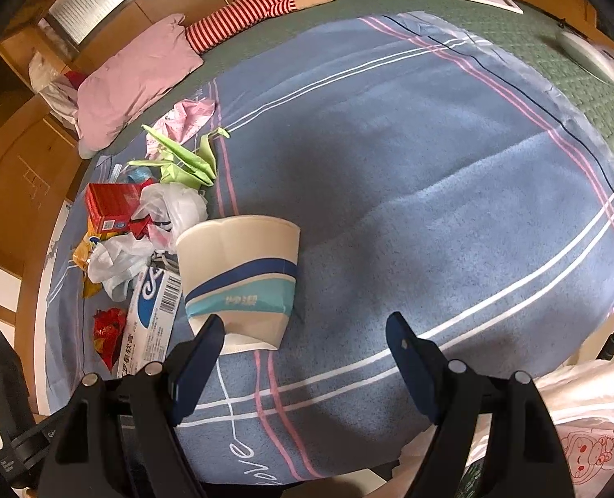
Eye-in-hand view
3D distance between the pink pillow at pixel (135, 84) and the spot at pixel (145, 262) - 75 centimeters
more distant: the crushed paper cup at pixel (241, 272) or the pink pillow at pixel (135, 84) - the pink pillow
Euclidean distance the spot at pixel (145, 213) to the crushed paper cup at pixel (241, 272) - 13 centimeters
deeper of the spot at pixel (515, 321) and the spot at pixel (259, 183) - the spot at pixel (259, 183)
